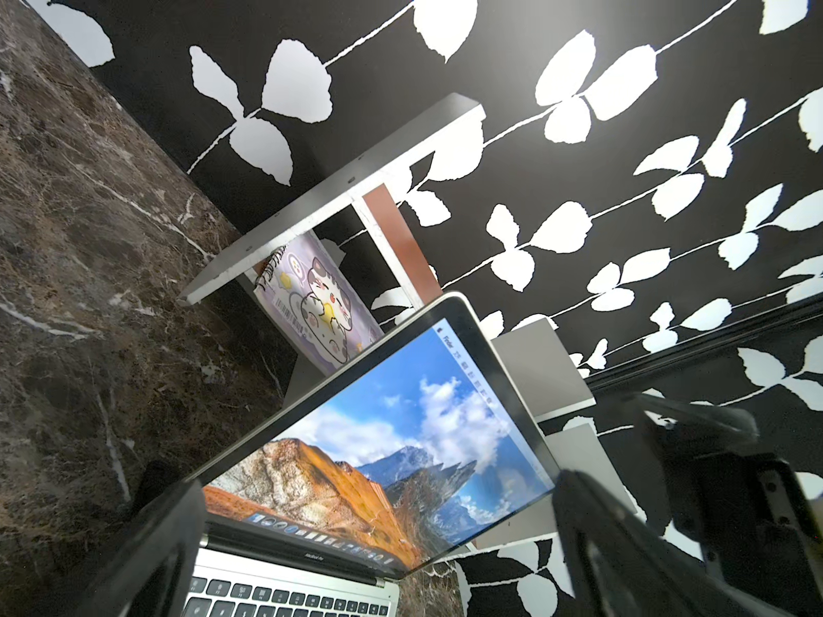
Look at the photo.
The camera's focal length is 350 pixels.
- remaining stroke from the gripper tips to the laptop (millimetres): 131
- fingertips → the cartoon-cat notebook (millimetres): 314
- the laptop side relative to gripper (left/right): right
